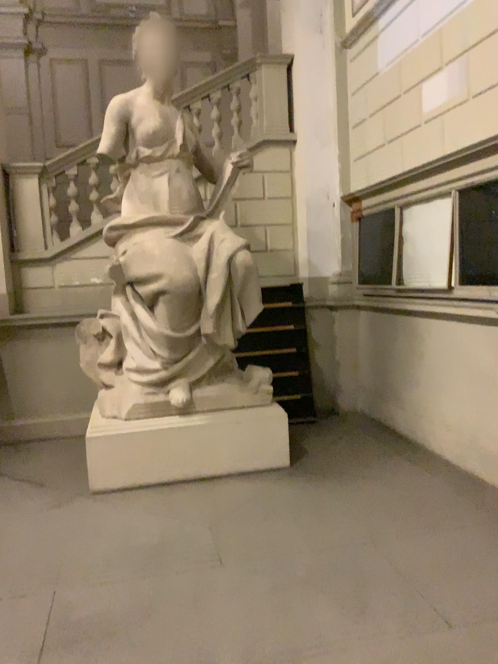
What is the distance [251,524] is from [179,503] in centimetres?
66

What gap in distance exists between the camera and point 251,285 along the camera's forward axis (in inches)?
167

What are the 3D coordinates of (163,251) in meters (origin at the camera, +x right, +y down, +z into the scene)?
(-0.63, -0.54, 4.11)

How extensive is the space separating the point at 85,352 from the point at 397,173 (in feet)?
10.4

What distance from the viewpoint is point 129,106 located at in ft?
14.6

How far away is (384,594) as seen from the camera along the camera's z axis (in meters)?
2.74

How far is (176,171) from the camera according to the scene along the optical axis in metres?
4.48

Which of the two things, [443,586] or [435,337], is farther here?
[435,337]

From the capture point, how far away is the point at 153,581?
9.70 ft

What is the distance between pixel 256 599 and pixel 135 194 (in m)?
3.11

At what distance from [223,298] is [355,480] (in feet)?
5.69

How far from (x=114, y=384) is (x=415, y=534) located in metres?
2.55

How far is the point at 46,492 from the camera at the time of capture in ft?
14.2

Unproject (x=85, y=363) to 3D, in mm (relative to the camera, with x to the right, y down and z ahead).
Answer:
(-1434, 339, 4883)

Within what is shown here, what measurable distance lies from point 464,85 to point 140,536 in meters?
3.80

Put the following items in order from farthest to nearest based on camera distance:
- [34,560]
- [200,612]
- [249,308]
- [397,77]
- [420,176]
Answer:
[397,77]
[420,176]
[249,308]
[34,560]
[200,612]

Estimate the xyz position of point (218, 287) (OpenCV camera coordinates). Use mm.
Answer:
(-223, -273, 4094)

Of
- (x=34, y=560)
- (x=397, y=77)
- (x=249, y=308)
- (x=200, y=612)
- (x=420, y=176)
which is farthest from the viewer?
(x=397, y=77)

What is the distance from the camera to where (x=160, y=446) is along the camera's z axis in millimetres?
4273

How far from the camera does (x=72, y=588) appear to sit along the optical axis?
2.92 metres

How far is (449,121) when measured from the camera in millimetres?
4133

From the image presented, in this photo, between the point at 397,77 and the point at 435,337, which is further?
the point at 397,77

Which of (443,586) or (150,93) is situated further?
(150,93)
